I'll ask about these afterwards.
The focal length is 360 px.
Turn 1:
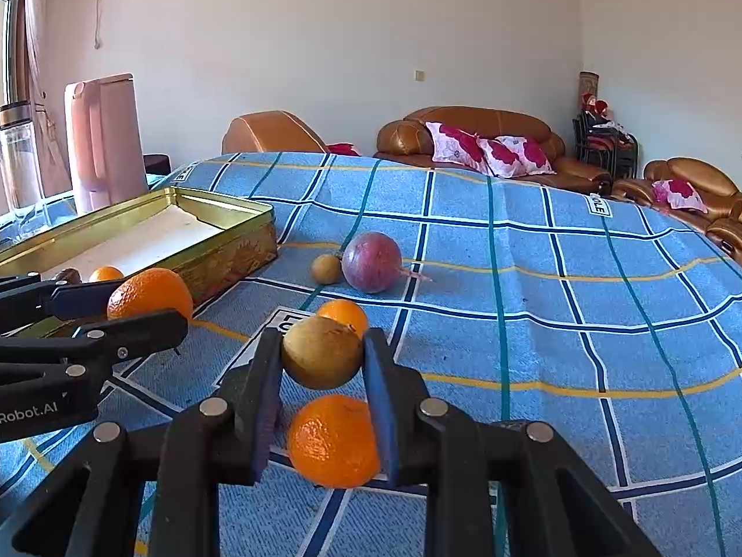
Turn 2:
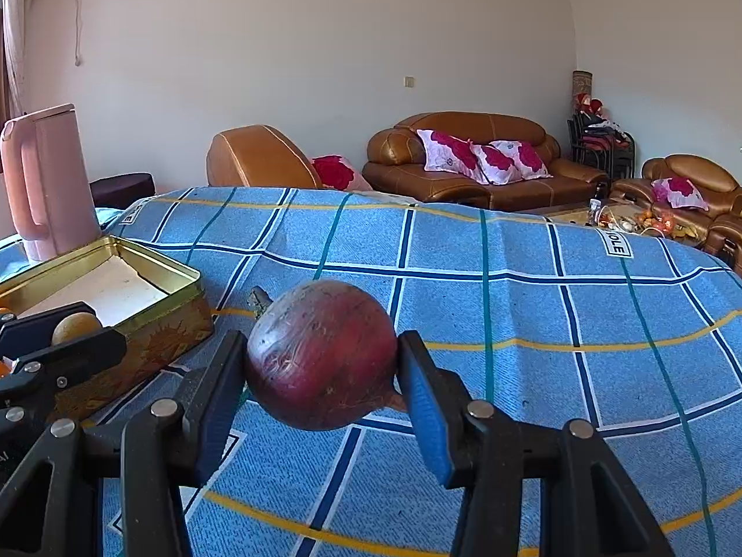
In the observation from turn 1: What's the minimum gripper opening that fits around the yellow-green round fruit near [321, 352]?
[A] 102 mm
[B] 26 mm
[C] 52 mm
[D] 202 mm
B

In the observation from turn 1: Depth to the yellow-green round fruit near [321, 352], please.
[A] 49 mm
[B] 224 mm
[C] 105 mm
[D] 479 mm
C

